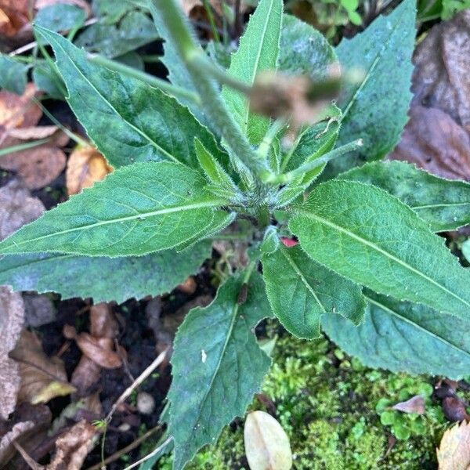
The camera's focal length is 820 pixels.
Question: How wide is the narrow lanceolate leaf located at x=127, y=111, for grasping purposes, in centimetres? Roughly is fine. Spell it out.
Answer: four centimetres

